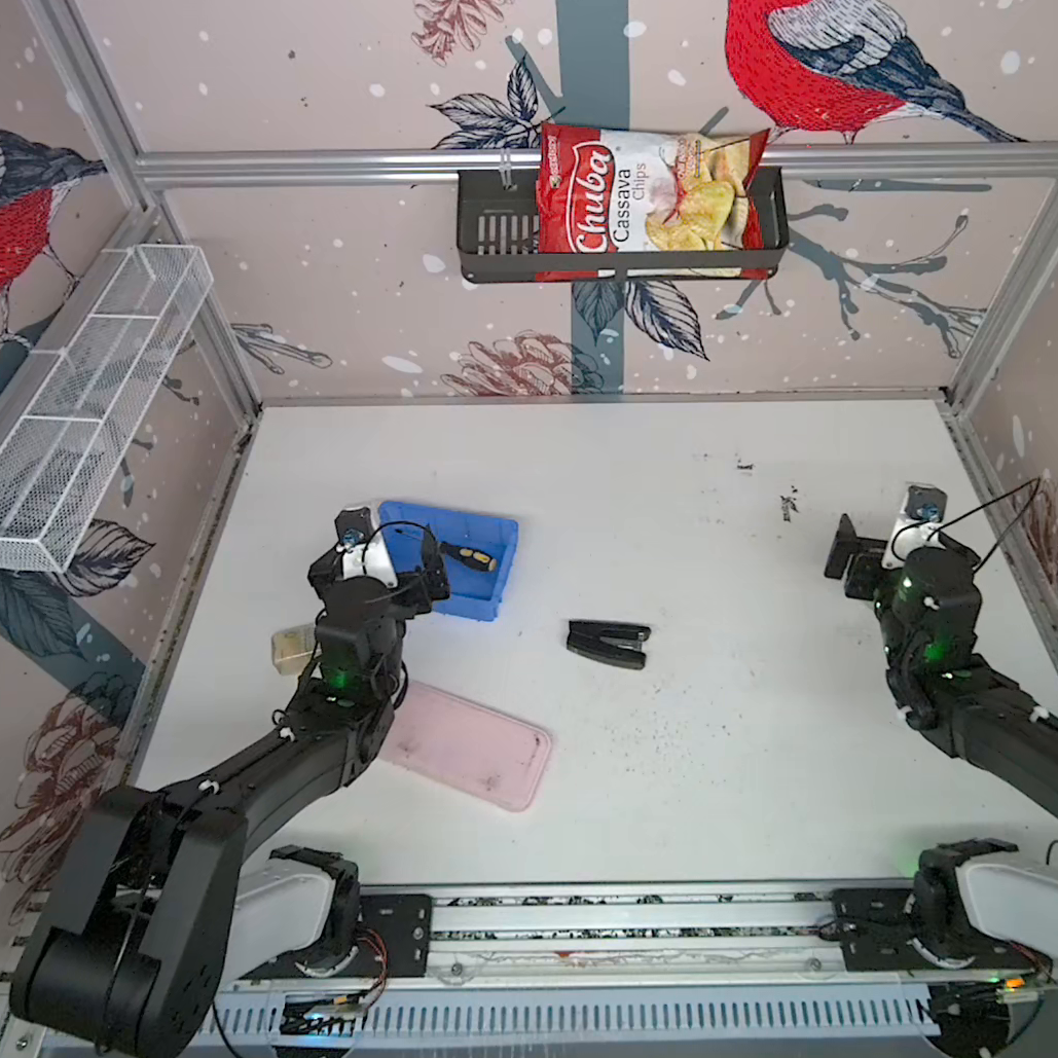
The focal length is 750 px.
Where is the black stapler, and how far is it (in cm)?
(621, 646), 93.3 cm
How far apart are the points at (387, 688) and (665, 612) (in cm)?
40.8
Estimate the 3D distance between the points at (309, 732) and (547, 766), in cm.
32.9
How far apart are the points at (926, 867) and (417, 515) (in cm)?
70.5
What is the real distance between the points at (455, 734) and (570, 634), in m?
0.181
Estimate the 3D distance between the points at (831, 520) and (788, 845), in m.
0.445
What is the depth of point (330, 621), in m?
0.651
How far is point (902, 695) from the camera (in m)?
0.672
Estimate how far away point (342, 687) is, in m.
0.682
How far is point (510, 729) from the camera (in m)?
0.866
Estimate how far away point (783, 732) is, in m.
0.884
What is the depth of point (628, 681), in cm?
92.6
